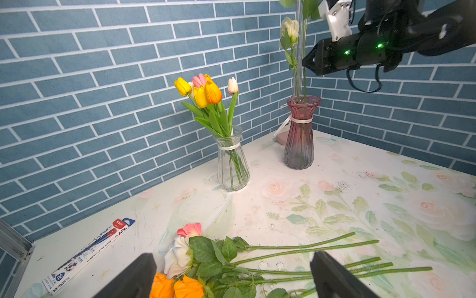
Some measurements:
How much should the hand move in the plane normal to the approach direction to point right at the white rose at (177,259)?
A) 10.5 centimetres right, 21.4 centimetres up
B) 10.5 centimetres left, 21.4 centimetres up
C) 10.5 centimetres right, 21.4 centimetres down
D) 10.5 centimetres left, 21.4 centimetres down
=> D
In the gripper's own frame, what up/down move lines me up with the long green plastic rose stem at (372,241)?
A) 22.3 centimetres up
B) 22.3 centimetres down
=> B
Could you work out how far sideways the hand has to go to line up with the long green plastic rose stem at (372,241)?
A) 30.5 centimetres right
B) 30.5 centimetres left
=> A
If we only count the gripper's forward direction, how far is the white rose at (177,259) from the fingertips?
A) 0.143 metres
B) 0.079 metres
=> A
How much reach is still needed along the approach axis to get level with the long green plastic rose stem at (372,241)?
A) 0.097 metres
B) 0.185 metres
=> B
